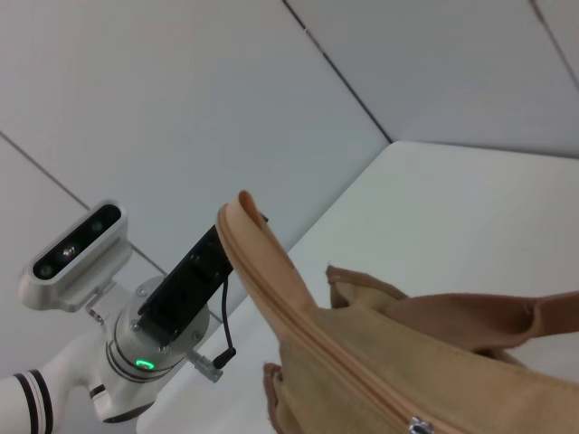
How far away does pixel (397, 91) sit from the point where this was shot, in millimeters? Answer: 742 mm
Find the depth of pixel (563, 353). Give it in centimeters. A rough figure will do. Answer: 40 cm
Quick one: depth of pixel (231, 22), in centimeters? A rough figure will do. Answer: 77 cm
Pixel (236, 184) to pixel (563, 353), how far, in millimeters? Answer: 529 mm
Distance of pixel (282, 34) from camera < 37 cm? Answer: No
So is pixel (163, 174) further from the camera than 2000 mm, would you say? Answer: No
